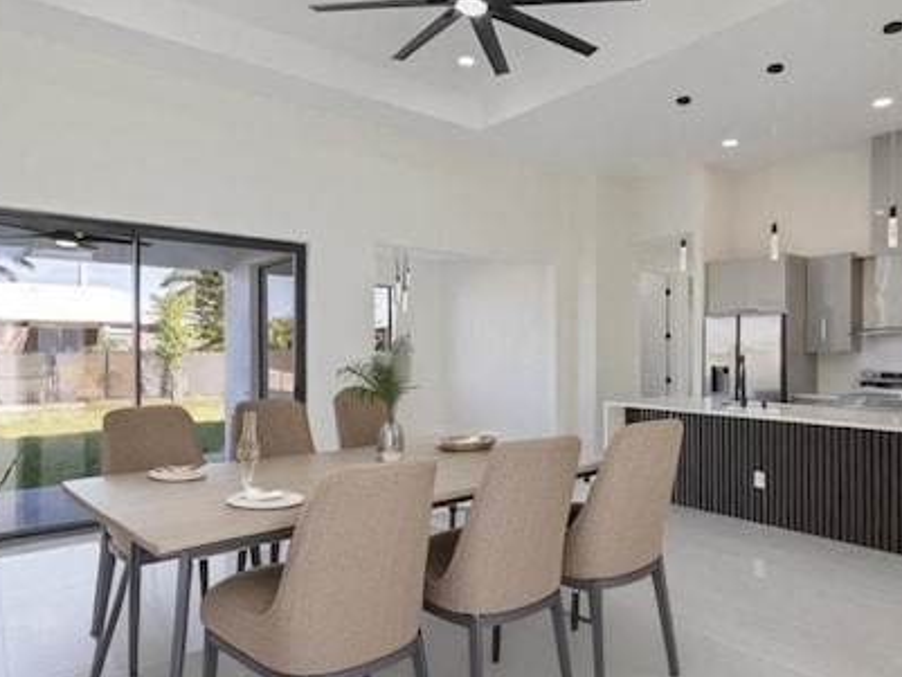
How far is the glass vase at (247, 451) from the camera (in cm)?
226.0
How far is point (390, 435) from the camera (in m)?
2.820
